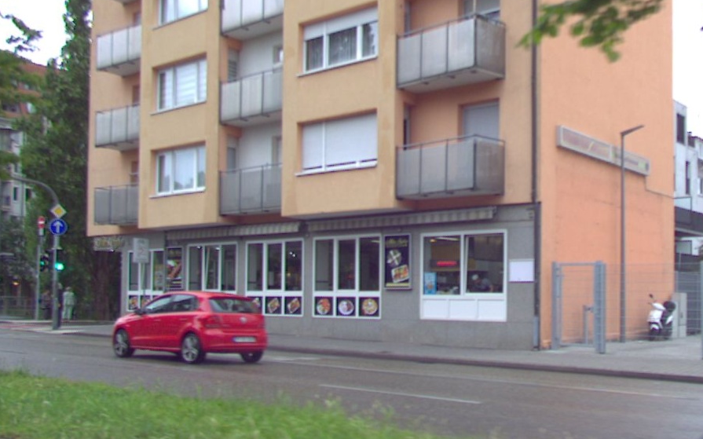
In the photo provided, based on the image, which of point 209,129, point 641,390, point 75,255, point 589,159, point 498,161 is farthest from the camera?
point 75,255

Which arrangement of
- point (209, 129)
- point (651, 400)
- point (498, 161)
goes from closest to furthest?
1. point (651, 400)
2. point (498, 161)
3. point (209, 129)

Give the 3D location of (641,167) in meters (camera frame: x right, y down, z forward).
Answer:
(8.95, -1.57, 23.43)

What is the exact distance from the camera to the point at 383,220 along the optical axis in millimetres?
22311

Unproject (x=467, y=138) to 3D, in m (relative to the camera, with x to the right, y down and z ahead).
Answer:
(2.88, -1.94, 19.20)

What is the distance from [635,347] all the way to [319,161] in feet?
34.4

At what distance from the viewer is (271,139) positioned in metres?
26.2

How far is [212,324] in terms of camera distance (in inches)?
608

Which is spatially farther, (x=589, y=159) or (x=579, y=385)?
(x=589, y=159)

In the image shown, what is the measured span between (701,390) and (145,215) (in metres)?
21.5

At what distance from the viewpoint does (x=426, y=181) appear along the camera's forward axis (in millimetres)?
20756

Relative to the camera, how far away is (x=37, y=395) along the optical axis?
9.38 m

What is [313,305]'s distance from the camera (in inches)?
963

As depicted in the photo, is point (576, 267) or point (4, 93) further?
point (576, 267)

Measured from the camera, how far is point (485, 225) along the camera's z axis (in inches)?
792

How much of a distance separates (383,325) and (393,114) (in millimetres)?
5793

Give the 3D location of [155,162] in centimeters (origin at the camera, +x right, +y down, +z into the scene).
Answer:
(-690, -193, 2938)

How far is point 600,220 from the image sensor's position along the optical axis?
2148 centimetres

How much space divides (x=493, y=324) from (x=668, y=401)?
29.5ft

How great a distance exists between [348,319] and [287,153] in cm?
517

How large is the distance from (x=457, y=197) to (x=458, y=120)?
7.09ft

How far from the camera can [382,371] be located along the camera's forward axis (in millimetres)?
15722

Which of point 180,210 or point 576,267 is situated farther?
point 180,210
